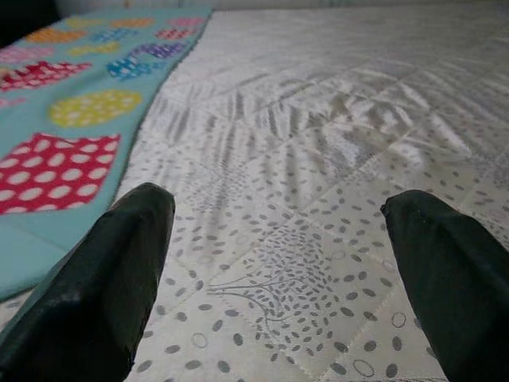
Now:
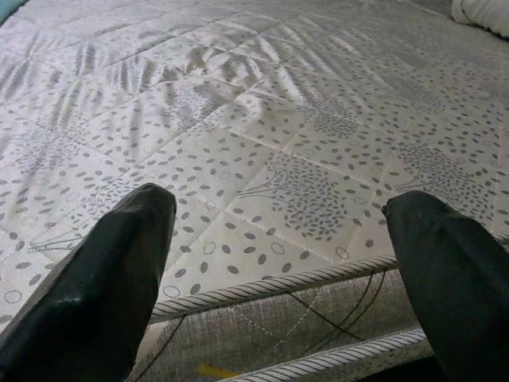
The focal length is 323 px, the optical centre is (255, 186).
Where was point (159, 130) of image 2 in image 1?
[316, 176]
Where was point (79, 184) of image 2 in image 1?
[246, 227]
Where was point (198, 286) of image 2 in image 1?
[394, 367]
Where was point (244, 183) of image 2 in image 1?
hidden
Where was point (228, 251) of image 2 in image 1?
hidden
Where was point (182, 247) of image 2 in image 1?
[366, 314]
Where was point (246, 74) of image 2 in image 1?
[395, 121]
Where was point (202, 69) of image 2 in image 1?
[346, 116]
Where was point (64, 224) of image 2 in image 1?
[238, 268]
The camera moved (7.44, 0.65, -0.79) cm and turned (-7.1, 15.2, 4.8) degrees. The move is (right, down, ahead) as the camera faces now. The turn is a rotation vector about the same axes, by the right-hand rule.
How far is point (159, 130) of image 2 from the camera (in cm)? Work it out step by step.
Same point in image 1: (316, 176)
Lens distortion: small
Corrected for the turn = (316, 176) rotated by (7.1, -15.2, -4.8) degrees = (227, 134)
Parallax in x = 227 - 159 = 68 px
Pixels from centre = 227 - 255 = -28 px
Depth = (focal length × move right - pixels from centre × move ahead) / parallax = (323 × 7.44 - (-28) × (-0.79)) / 68 = (2403.12 - 22.12) / 68 = 2381 / 68 = 35.0 cm
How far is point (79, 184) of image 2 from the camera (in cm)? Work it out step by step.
Same point in image 1: (246, 227)
Lens distortion: small
Corrected for the turn = (246, 227) rotated by (7.1, -15.2, -4.8) degrees = (160, 192)
Parallax in x = 160 - 79 = 81 px
Pixels from centre = 160 - 255 = -95 px
Depth = (focal length × move right - pixels from centre × move ahead) / parallax = (323 × 7.44 - (-95) × (-0.79)) / 81 = (2403.12 - 75.05) / 81 = 2328.07 / 81 = 28.7 cm
